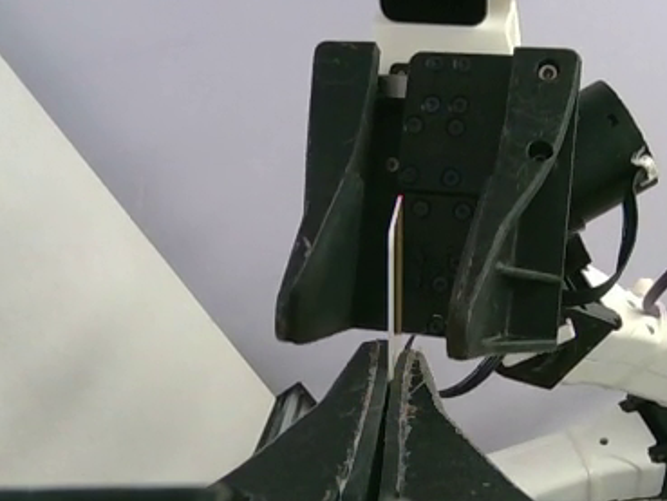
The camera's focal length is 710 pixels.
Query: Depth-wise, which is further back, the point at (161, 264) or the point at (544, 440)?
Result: point at (161, 264)
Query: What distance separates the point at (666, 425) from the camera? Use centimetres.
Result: 49
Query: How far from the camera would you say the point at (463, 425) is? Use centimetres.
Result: 85
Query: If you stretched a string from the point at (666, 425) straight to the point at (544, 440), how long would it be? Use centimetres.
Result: 9
